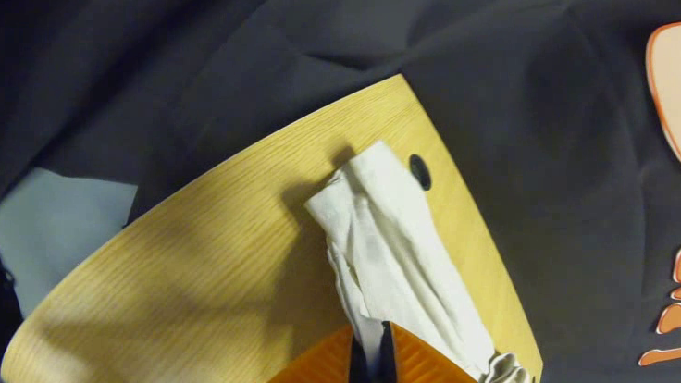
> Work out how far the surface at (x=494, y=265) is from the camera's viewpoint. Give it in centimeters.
53.1 cm
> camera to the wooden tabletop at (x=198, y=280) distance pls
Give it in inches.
6.5 in
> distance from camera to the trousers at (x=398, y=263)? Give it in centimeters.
26.3 cm
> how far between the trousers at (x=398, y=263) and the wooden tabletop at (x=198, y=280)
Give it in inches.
6.9 in
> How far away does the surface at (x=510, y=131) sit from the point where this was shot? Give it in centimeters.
42.8 cm
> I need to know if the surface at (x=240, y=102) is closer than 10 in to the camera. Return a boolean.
false
